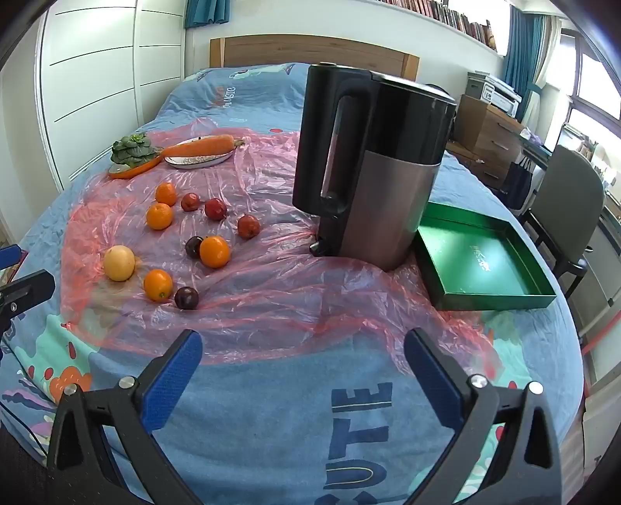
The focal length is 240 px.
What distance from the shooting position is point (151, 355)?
0.193 m

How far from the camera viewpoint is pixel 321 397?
189 millimetres

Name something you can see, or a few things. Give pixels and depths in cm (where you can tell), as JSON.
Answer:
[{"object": "chair", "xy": [571, 202]}, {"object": "green open box", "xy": [539, 301]}, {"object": "pale yellow round fruit", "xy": [119, 262], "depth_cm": 25.0}]

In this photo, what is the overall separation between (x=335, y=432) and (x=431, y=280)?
208mm

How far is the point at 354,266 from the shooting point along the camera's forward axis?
28.0 centimetres

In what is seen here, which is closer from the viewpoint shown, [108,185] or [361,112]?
[361,112]

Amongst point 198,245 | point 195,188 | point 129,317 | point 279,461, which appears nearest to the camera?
point 279,461

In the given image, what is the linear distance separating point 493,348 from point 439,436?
0.431 feet

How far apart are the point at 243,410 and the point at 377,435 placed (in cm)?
12.2

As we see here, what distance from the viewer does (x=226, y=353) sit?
210 mm

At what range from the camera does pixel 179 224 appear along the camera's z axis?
33.7cm

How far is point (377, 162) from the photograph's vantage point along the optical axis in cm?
21.1

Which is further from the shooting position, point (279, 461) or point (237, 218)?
point (237, 218)

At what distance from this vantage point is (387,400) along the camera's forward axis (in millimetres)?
186

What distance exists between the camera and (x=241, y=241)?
32.1 cm

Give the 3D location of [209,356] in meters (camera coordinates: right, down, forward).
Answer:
(-0.091, 0.093, 0.205)

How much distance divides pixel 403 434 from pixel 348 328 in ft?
0.410

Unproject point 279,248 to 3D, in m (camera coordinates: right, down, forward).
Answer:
(-0.032, -0.016, 0.312)
